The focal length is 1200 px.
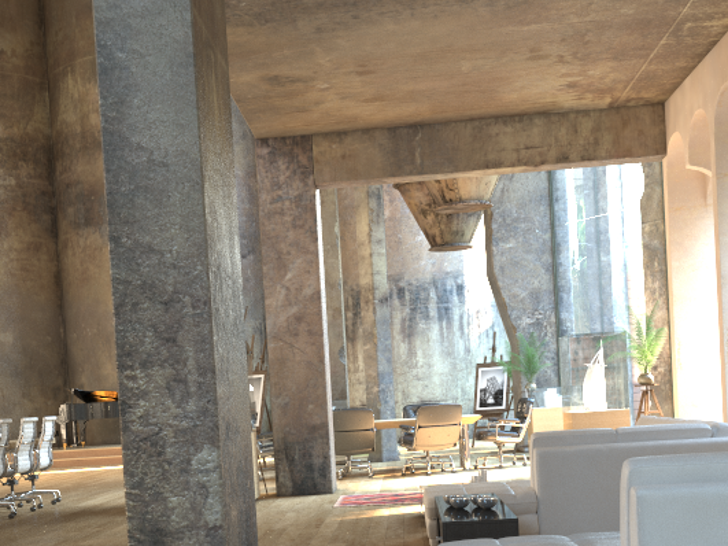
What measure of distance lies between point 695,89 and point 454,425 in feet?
17.1

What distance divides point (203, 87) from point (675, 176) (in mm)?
8458

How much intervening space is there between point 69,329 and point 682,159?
59.4 ft

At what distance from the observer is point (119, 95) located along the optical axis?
5.43m

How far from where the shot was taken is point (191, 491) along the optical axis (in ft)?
17.2

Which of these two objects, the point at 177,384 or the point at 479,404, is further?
the point at 479,404

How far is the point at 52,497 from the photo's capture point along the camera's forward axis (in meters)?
14.8

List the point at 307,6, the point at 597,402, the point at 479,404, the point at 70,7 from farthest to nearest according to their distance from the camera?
the point at 597,402
the point at 70,7
the point at 479,404
the point at 307,6

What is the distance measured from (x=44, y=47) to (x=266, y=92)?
19.4 m

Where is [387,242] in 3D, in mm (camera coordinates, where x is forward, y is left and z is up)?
(26613, -487, 636)

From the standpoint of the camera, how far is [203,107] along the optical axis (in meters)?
5.56

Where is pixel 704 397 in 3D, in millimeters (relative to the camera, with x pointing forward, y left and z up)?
(12849, -3537, -1312)

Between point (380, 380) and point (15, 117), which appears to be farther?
point (15, 117)

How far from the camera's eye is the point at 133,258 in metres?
5.36

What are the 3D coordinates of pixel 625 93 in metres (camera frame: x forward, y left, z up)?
(12.58, -2.57, 1.73)

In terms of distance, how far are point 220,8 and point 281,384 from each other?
7.04 meters

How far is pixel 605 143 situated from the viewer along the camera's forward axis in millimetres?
13101

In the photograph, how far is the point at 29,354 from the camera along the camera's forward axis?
2746cm

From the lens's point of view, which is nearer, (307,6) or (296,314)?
(307,6)

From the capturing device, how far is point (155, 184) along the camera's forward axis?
538 centimetres

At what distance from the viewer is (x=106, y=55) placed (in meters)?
5.45

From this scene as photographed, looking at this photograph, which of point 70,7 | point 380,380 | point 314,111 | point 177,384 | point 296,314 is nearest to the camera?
point 177,384

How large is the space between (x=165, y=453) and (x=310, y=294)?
7811mm
